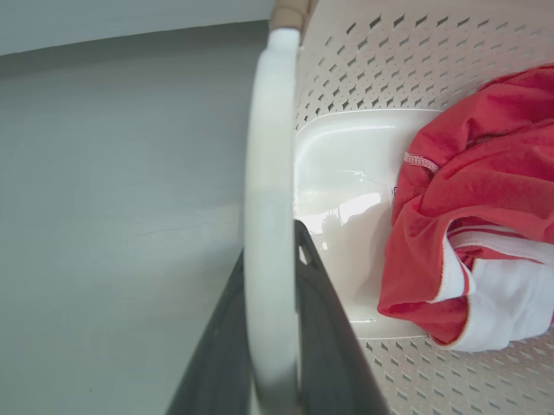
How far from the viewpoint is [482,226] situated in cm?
16.5

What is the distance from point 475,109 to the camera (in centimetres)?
17.4

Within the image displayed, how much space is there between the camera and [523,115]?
0.576 feet

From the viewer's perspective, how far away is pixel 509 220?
0.510ft

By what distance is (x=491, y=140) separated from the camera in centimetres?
17.7

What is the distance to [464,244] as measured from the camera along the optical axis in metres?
0.165
